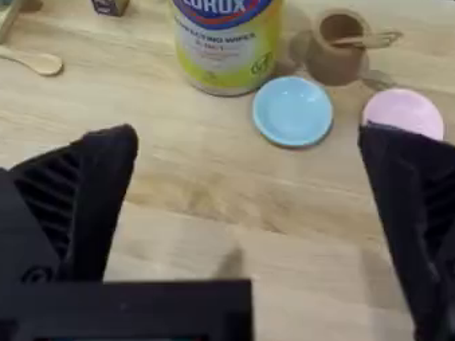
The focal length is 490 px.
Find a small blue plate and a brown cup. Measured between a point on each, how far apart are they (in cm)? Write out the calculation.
Small blue plate: pixel (294, 113), depth ≈ 49.1 cm
Brown cup: pixel (336, 65), depth ≈ 48.9 cm
Difference across the image ≈ 6.3 cm
Depth difference = 49.1 - 48.9 = 0.2 cm
Distance = √(difference across the image² + depth difference²) = √(6.3² + 0.2²) = 6.3 cm
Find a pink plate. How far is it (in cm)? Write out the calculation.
Pixel: (397, 108)
Edge pixels: (368, 102), (442, 119)
Size in pixels = √((442 - 368)² + (119 - 102)²) = 76 px
Actual size ≈ 7.5 cm
Distance from the camera = focal length × actual size / size in pixels = 490 × 7.5 / 76 = 48.4 cm
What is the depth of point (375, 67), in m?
0.533
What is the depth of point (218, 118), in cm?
49.8
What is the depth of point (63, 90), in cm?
51.2
